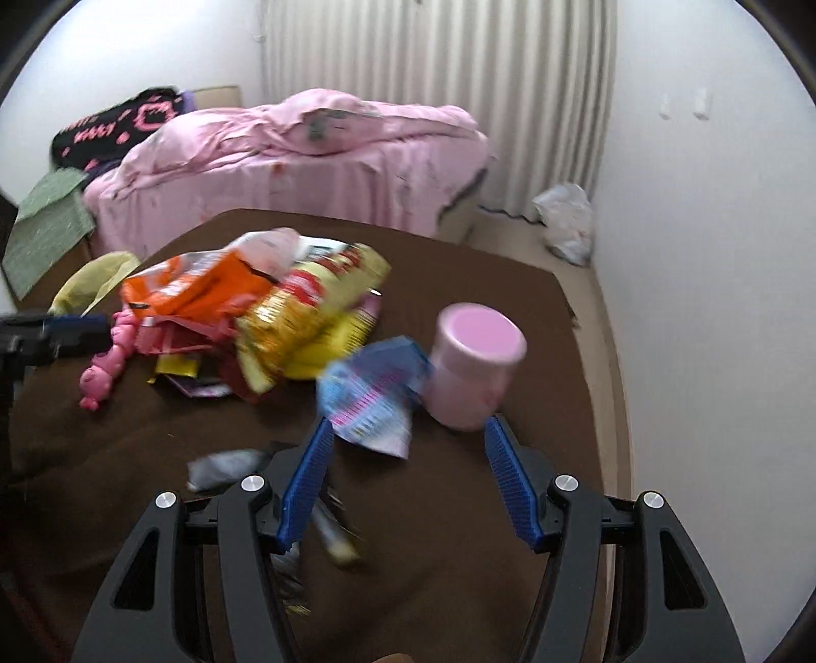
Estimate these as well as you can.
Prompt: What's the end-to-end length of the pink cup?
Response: 8.0 cm

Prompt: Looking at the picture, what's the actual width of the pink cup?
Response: 5.0 cm

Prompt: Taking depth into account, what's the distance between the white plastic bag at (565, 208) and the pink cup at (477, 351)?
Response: 168.5 cm

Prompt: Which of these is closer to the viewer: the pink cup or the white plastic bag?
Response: The pink cup

